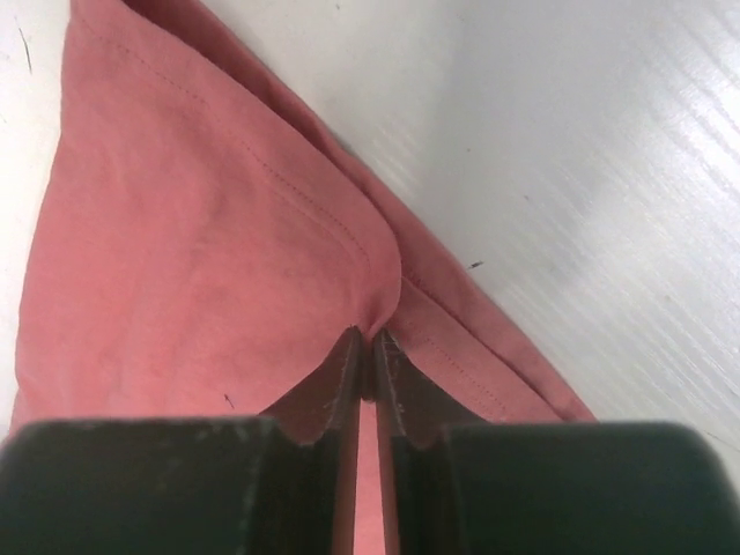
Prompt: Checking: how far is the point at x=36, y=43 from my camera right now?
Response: About 16.2 centimetres from the camera.

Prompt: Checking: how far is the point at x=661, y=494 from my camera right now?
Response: About 3.0 centimetres from the camera.

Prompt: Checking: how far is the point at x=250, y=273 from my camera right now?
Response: About 16.7 centimetres from the camera.

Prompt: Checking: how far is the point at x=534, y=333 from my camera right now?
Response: About 15.0 centimetres from the camera.

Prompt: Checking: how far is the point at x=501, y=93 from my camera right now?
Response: About 11.3 centimetres from the camera.

